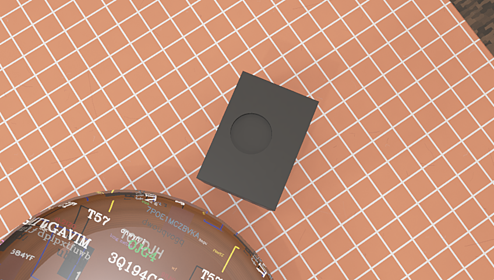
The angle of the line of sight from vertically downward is 9 deg.
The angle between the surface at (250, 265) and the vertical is 52 deg.
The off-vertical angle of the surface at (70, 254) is 90 deg.
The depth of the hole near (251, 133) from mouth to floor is 0.003 m.
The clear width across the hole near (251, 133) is 0.024 m.
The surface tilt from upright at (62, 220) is 55 deg.
